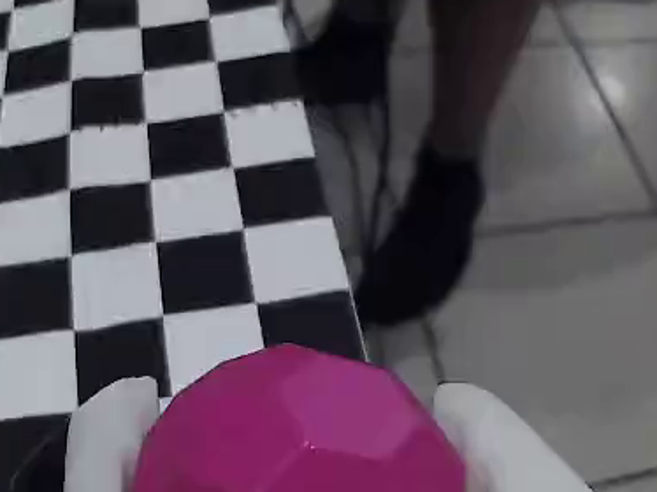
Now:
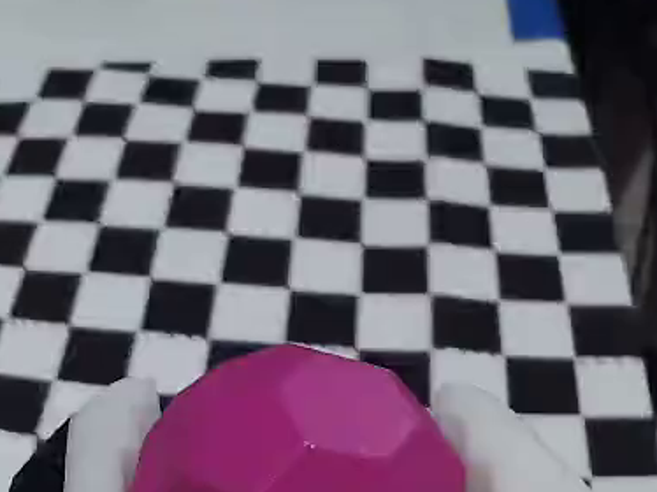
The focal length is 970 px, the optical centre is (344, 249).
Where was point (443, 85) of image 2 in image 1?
out of view
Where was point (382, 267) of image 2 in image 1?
[27, 71]
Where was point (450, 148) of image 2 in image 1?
out of view
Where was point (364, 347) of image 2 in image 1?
[8, 149]
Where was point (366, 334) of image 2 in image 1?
[10, 137]
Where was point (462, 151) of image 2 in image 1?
out of view
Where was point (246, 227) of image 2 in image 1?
out of view
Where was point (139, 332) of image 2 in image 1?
out of view
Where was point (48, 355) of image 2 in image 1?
out of view
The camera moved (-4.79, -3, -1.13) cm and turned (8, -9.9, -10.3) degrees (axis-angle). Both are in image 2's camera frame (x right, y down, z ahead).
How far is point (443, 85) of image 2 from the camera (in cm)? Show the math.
Match in image 1: out of view, so can't triangulate
Estimated depth ≈ 35.1 cm
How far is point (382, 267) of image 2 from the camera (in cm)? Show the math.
Match in image 1: (27, 71)
Lens distortion: too large to triangulate
Estimated depth ≈ 28.3 cm
